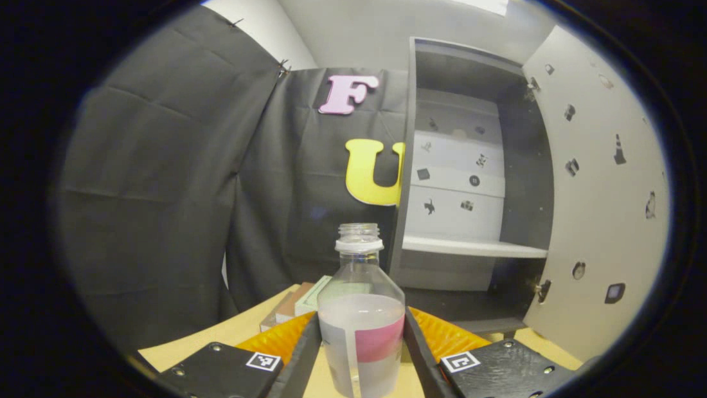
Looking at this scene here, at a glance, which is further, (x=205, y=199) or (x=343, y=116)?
(x=343, y=116)

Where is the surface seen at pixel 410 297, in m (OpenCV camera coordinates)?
(0.171, 0.337, 0.539)

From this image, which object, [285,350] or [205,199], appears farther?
[205,199]

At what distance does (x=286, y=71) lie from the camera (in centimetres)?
120.3

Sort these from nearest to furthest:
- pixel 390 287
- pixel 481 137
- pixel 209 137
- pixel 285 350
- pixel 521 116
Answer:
pixel 285 350 < pixel 390 287 < pixel 521 116 < pixel 481 137 < pixel 209 137

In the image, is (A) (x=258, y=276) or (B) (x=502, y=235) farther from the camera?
(A) (x=258, y=276)

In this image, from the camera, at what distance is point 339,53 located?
2.451m

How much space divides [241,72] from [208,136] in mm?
542

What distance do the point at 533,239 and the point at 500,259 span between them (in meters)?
0.192

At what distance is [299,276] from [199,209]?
0.627m

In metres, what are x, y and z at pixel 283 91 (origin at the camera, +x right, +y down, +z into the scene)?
(-0.466, -0.812, 1.136)

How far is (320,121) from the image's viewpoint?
3.513 ft

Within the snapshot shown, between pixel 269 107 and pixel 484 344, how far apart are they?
56.09 inches

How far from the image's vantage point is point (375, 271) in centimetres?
11.6

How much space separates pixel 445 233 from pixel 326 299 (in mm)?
645

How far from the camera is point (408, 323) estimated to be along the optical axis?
0.103 m

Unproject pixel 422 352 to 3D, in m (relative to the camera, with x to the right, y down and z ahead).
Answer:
(0.033, 0.083, 0.068)

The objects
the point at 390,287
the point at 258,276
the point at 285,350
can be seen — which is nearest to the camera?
the point at 285,350

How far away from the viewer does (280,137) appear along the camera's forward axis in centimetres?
104.5

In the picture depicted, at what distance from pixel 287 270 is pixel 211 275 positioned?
42.6 cm

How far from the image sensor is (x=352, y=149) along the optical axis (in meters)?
0.987

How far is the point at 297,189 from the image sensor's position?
98.8 cm

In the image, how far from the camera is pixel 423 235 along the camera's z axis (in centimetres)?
57.8
